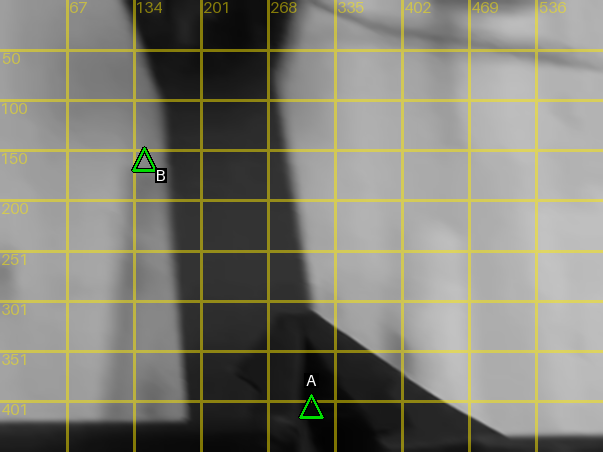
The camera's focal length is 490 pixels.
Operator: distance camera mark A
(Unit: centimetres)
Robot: 8.4 cm.
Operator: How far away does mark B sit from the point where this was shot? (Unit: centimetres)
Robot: 24.8 cm.
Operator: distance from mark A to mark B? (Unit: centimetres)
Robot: 19.6 cm.
